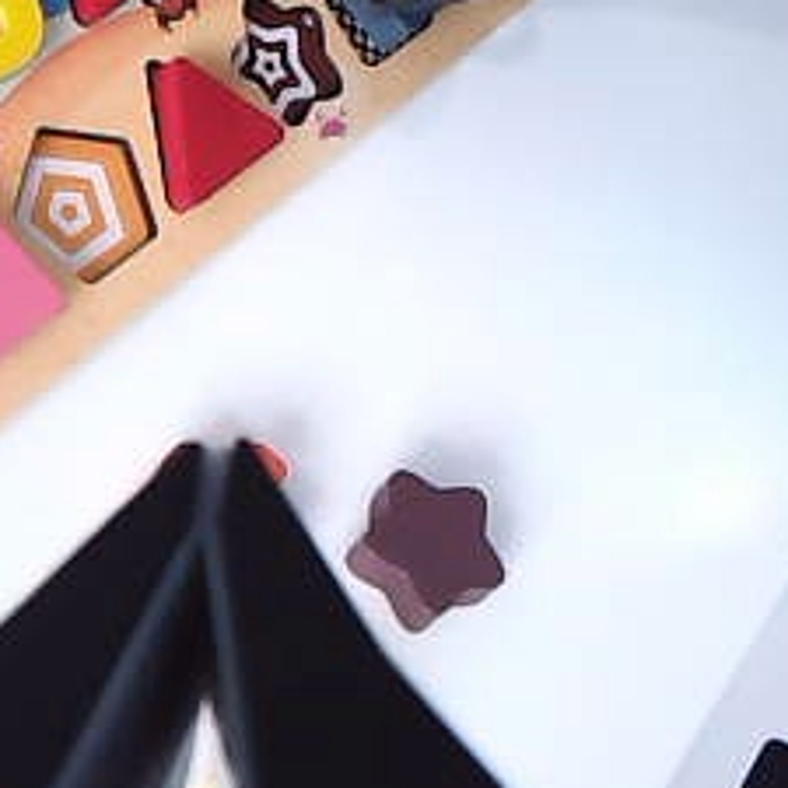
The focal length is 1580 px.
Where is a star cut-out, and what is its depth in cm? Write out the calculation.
Location: (425, 555)
Opposite edges: (376, 492), (482, 598)
Size in the image = sqrt((482 - 376)^2 + (598 - 492)^2) = 150 px
True size: about 3.4 cm
Distance from the camera = focal length * true size / size in the image = 1580 * 3.4 / 150 = 35.8 cm
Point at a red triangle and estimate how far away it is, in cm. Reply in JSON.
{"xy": [215, 134], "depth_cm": 40.3}
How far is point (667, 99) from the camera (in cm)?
50.4
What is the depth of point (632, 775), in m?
0.362
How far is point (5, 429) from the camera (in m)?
0.349
